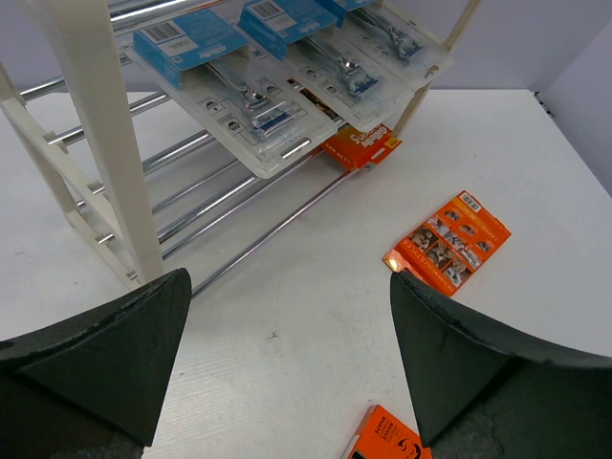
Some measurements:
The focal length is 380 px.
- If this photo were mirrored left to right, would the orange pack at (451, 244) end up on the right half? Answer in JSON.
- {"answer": "no"}
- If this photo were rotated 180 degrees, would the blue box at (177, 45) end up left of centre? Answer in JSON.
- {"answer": "no"}
